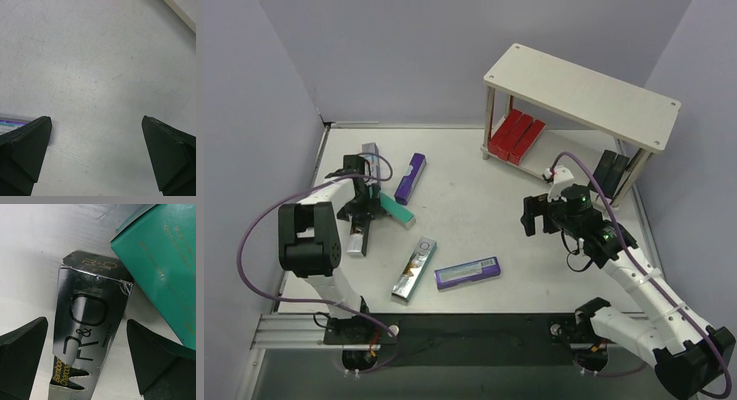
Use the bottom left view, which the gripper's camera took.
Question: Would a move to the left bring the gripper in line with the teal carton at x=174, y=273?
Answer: no

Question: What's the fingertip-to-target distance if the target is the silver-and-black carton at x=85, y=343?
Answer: about 3.1cm

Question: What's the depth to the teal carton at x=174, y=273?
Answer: about 7.9cm

